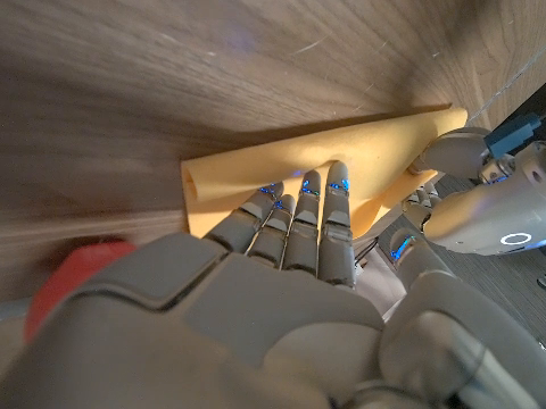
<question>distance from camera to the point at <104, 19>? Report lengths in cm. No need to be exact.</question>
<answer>Roughly 8 centimetres</answer>
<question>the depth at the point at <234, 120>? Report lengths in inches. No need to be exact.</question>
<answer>Roughly 5 inches</answer>
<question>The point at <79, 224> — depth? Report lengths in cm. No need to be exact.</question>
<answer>Roughly 13 centimetres</answer>
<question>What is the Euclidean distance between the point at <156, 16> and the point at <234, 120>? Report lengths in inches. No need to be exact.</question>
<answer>Roughly 2 inches</answer>
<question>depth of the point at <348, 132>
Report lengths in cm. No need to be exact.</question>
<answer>Roughly 17 centimetres</answer>
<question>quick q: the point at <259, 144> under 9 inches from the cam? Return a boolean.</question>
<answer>True</answer>
